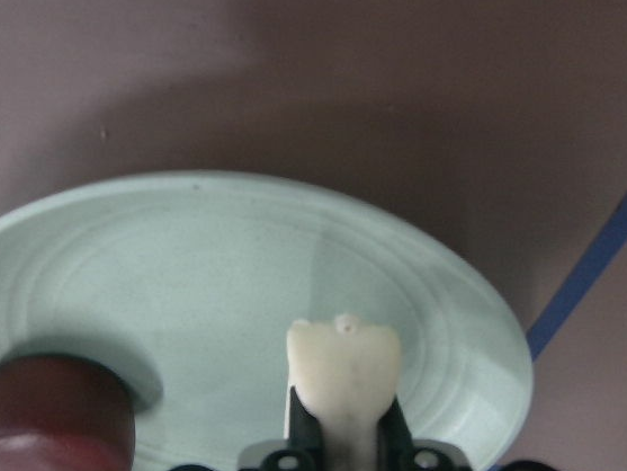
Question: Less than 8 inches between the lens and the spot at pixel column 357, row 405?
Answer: yes

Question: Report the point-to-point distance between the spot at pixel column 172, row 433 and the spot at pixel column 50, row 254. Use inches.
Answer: 4.3 inches

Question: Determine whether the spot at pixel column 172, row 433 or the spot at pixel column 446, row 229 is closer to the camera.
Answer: the spot at pixel column 446, row 229

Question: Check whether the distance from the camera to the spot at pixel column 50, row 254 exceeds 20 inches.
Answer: no

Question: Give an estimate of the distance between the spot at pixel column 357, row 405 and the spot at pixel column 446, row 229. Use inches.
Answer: 2.3 inches

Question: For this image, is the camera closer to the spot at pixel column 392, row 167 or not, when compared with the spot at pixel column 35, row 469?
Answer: yes

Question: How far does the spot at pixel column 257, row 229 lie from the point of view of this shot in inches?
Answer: 6.1 inches

